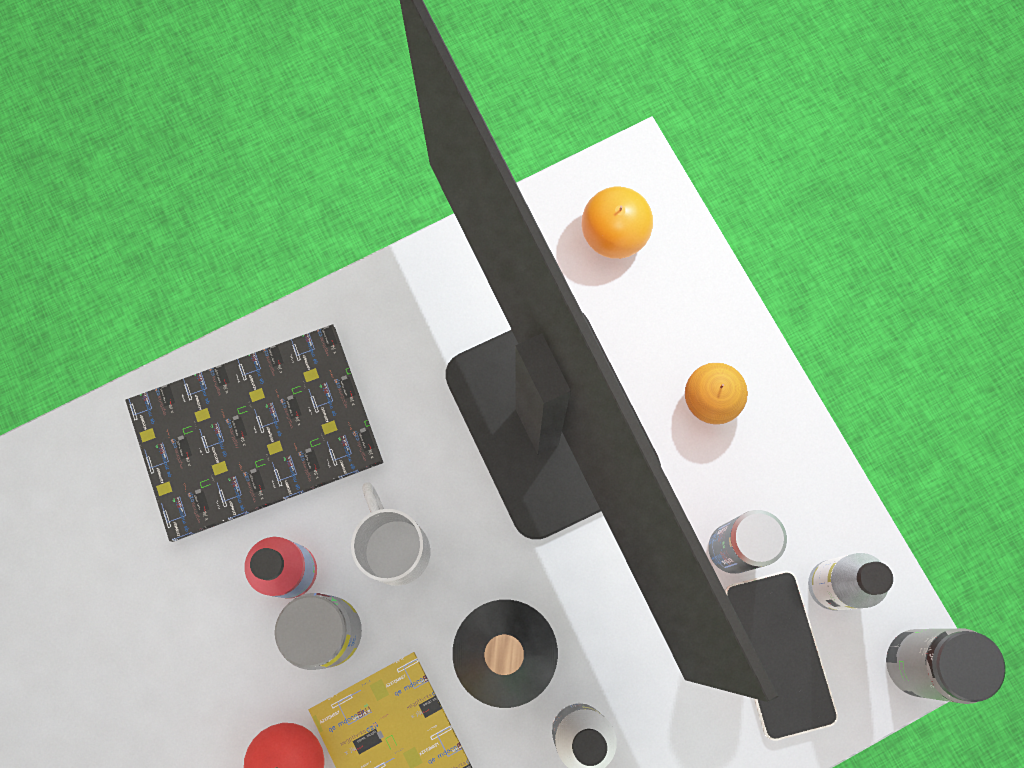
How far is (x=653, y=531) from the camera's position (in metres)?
0.855

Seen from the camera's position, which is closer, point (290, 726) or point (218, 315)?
point (290, 726)

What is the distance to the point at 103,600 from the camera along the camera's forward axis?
3.835 feet

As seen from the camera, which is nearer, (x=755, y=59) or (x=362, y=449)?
(x=362, y=449)

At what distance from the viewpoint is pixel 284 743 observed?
3.521 feet

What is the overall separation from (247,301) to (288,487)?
30.97 inches

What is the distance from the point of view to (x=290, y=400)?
1202 millimetres

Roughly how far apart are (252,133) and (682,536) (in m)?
1.448

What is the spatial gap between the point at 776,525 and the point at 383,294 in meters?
0.493

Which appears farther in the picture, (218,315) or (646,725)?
(218,315)

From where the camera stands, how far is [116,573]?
1.175 m

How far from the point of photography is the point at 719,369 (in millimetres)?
1164

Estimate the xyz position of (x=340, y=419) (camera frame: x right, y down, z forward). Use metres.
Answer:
(-0.184, 0.038, 1.197)

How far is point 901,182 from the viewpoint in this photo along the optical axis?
6.363 ft

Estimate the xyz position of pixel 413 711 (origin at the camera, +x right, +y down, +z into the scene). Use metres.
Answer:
(-0.100, 0.331, 1.129)

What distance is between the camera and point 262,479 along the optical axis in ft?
3.882

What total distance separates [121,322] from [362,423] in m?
0.867
